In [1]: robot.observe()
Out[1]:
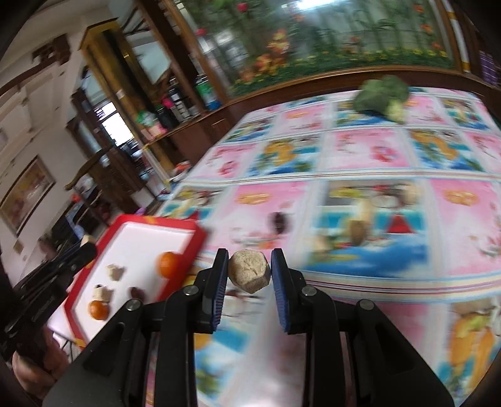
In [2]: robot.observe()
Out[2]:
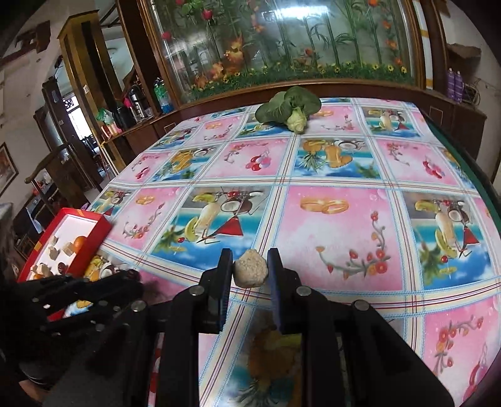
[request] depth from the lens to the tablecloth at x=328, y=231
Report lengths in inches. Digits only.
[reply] 6.6
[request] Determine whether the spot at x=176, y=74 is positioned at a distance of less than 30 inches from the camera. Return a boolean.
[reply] False
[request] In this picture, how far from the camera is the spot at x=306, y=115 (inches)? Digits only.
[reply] 13.9
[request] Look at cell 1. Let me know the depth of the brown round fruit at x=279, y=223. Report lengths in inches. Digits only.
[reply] 7.8
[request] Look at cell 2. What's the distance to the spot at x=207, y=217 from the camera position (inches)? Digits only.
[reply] 8.9
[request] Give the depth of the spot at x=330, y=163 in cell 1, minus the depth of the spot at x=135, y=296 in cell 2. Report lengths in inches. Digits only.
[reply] 4.4
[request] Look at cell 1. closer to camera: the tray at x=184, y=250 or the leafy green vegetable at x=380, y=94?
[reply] tray
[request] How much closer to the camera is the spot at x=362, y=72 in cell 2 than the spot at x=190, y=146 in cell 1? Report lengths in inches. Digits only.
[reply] 29.2
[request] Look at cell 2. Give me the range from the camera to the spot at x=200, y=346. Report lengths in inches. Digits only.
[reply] 4.6
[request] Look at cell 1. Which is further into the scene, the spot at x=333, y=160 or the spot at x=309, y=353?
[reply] spot at x=333, y=160
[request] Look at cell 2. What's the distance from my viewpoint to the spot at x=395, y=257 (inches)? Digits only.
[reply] 5.0
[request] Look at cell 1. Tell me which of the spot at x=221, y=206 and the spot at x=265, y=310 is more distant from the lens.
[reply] spot at x=221, y=206
